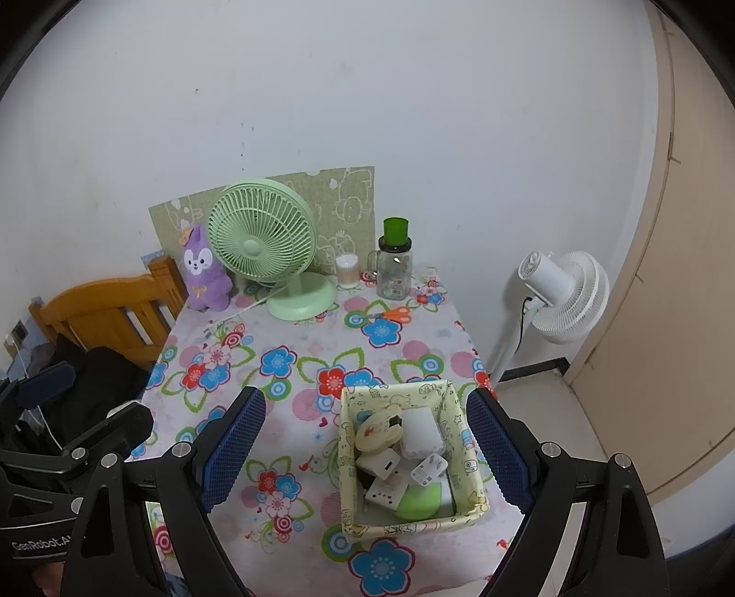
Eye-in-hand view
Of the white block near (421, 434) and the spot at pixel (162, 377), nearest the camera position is the white block near (421, 434).
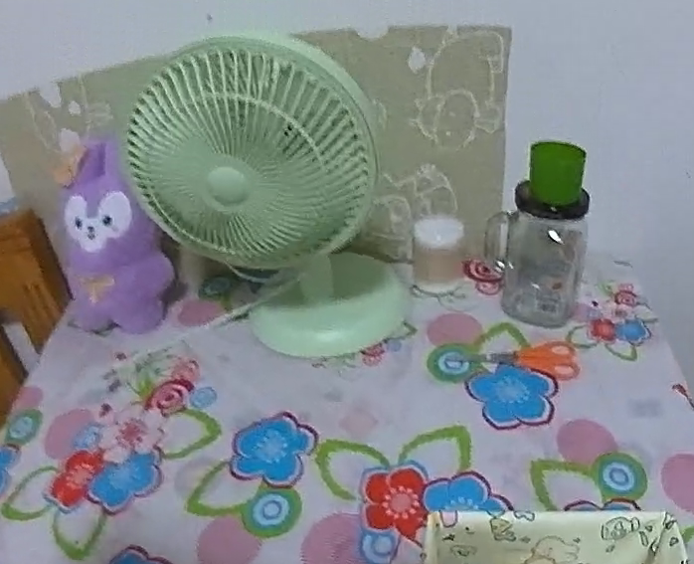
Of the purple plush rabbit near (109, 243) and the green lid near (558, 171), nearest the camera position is the green lid.
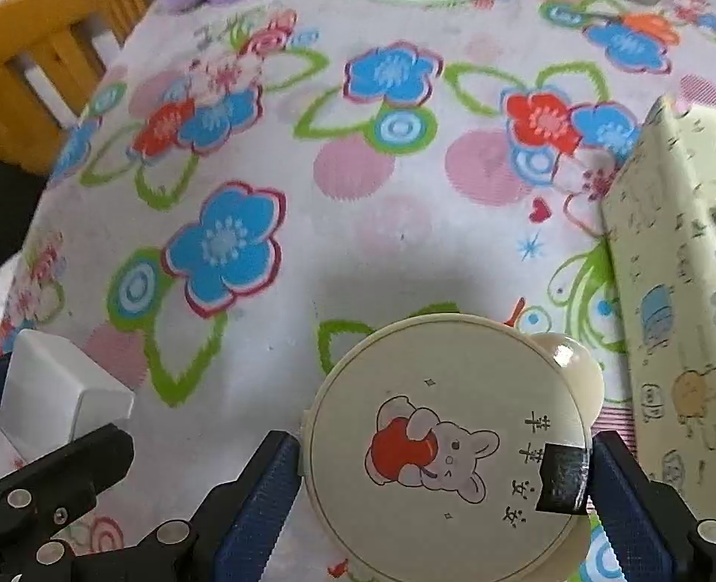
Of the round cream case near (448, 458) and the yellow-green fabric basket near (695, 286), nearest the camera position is the round cream case.
